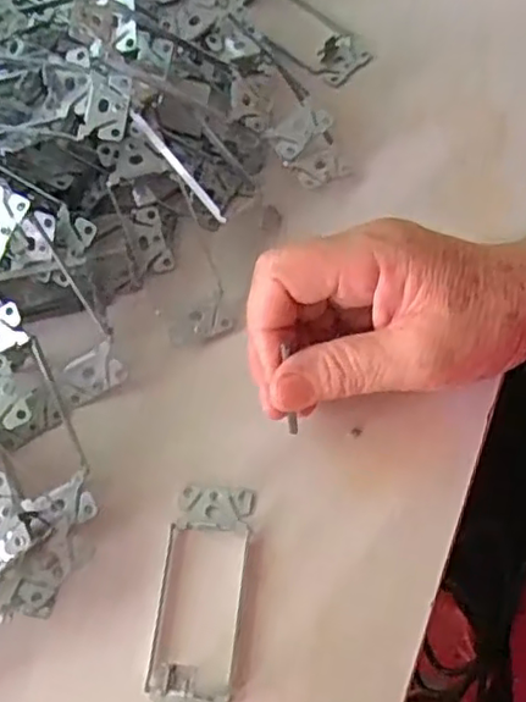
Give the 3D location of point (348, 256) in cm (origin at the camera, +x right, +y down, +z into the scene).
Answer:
(3.4, -3.7, 29.2)

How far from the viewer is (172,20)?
1.321ft

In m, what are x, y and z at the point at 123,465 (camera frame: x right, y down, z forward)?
(-0.064, 0.054, 0.344)

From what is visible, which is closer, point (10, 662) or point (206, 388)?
point (10, 662)

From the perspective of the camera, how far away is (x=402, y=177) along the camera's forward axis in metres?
0.408

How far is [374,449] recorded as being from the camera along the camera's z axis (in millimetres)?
341

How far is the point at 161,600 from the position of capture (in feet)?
1.051

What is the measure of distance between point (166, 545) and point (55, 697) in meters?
0.076

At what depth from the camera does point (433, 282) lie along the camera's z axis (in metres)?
0.295

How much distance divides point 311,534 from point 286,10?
0.317 metres

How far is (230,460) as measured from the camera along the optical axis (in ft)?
1.133

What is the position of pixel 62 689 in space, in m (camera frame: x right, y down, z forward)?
(-0.083, 0.141, 0.307)

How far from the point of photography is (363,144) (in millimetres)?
412

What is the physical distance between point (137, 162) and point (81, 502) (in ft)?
0.548

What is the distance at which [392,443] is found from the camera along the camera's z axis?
34.0 cm

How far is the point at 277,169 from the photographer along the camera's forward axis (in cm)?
39.4

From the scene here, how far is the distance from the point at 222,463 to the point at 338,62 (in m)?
0.247

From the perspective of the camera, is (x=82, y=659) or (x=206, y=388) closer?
(x=82, y=659)

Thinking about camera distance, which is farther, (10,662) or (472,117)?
(472,117)

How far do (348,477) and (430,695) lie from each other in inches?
7.83

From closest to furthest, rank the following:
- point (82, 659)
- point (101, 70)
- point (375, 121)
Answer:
point (82, 659)
point (101, 70)
point (375, 121)

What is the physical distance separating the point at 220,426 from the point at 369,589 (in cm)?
10.0

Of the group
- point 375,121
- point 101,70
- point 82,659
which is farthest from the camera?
point 375,121
